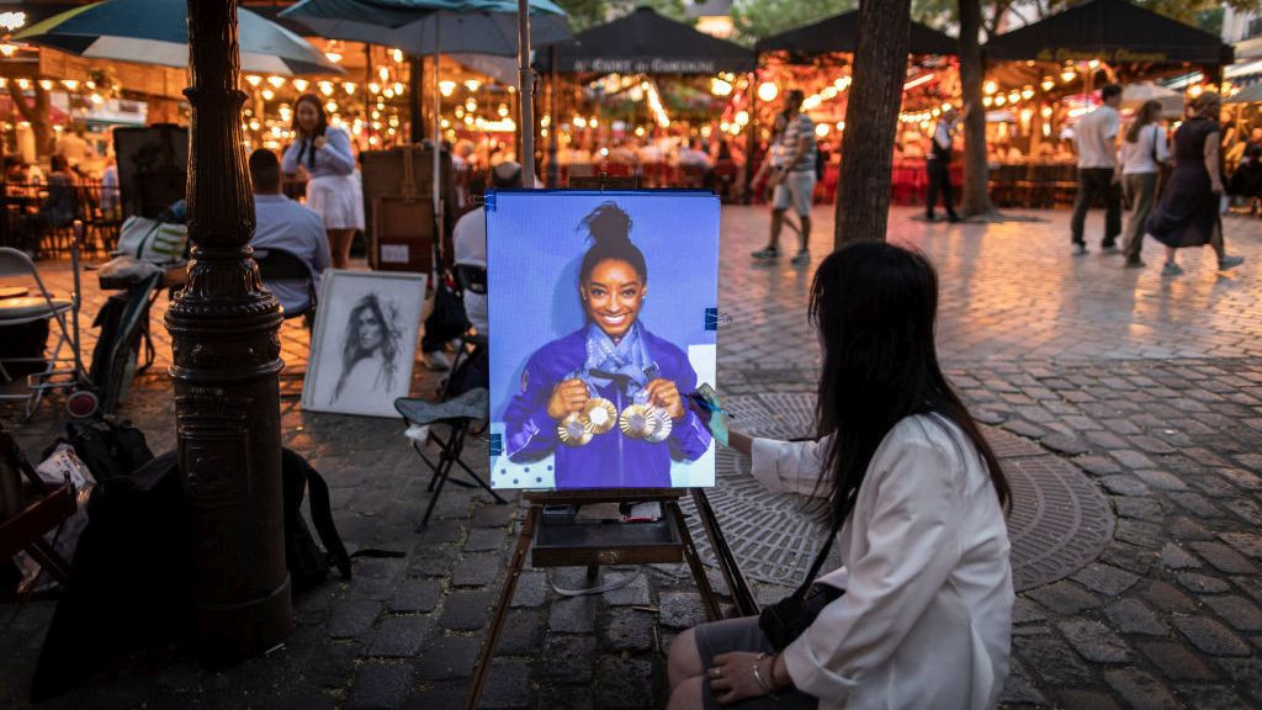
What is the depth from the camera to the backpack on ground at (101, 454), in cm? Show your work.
Edges: (60, 442), (147, 442)
Physical span across the view ≈ 34.0 cm
Span in the image = 147 − 60 = 87 px
Focal length ≈ 920 px
Depth = focal length × physical span / span in the image = 920 × 34.0 / 87 = 359.5 cm
